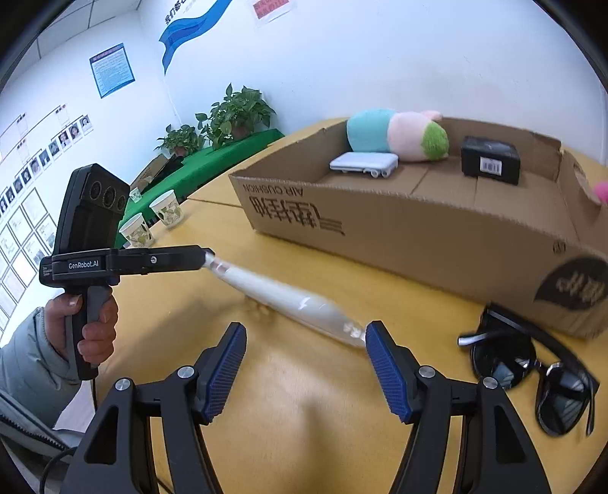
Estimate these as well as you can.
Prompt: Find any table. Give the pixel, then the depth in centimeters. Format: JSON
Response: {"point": [304, 403], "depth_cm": 14.4}

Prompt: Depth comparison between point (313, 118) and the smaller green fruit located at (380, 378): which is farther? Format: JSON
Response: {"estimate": null}

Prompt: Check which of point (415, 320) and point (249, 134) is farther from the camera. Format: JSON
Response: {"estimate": "point (249, 134)"}

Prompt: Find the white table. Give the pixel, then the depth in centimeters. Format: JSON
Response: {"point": null, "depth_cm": null}

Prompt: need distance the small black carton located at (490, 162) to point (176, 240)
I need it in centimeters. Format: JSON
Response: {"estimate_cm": 56.3}

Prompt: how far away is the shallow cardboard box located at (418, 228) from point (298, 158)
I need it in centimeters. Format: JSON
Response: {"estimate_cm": 24.3}

